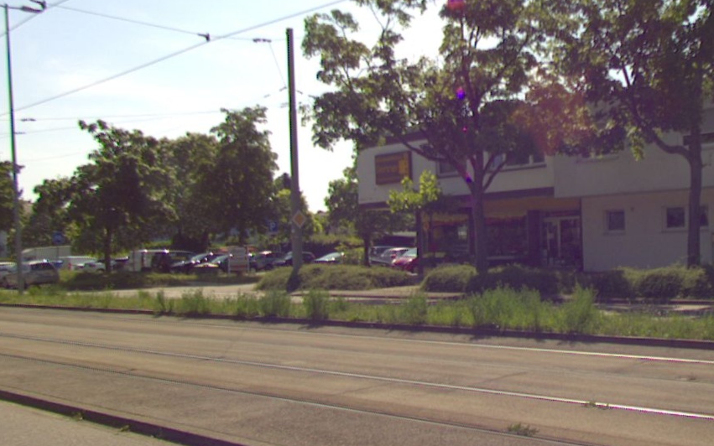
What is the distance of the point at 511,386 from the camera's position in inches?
341

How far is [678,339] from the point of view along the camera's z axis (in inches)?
436

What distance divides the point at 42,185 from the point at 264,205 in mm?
11968

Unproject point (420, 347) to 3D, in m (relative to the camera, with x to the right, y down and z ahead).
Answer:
(1.01, 1.88, 12.93)

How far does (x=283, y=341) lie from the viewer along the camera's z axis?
48.8ft

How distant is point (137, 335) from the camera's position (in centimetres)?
1757

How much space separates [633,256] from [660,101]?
12.6 m

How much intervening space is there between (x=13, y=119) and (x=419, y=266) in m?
19.2

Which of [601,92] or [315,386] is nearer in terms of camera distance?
[315,386]

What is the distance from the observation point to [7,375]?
12091 mm

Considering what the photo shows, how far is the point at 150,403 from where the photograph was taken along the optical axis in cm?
902

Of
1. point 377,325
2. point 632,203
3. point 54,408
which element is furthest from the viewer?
point 632,203

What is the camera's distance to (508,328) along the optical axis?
43.8 ft

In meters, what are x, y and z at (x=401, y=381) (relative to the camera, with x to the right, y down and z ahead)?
(0.53, 1.79, 9.72)

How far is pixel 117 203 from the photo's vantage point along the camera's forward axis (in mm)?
47530

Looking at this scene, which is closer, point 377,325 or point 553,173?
point 377,325

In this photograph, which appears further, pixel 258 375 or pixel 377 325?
pixel 377 325

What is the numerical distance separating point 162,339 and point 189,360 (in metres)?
3.60

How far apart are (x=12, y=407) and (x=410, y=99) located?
18625 mm

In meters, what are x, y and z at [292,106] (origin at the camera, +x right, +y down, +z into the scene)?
(-2.52, -4.61, 35.34)

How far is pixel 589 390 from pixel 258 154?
138 feet

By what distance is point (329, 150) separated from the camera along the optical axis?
27.7 m

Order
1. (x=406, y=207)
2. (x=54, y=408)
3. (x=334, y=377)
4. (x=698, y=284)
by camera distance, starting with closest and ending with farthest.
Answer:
(x=54, y=408) < (x=334, y=377) < (x=698, y=284) < (x=406, y=207)
